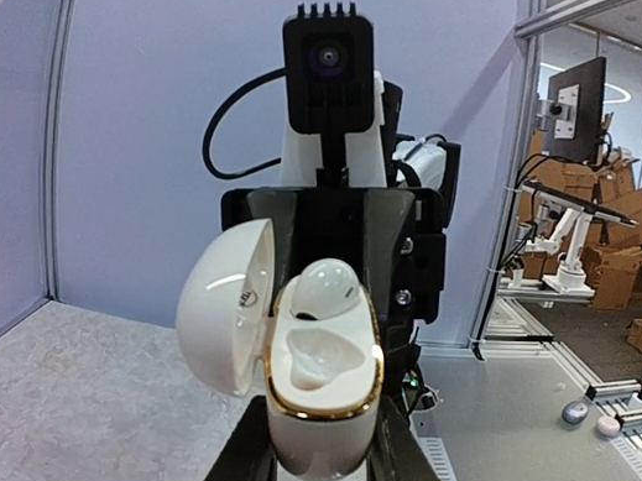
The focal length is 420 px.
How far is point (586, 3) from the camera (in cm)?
52.9
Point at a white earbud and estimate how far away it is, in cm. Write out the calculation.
Position in the image: (329, 288)
Edges: (295, 286), (358, 292)
Size in the image = √((358 - 295)² + (292 - 286)²) = 63 px
True size ≈ 1.3 cm
Distance = focal length · true size / size in the image = 420 · 1.3 / 63 = 8.7 cm
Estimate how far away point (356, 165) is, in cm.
24.2
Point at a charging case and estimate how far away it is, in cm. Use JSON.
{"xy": [318, 350], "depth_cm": 7.5}
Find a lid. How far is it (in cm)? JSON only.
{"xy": [225, 298], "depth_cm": 8.3}
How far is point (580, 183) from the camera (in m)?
3.39
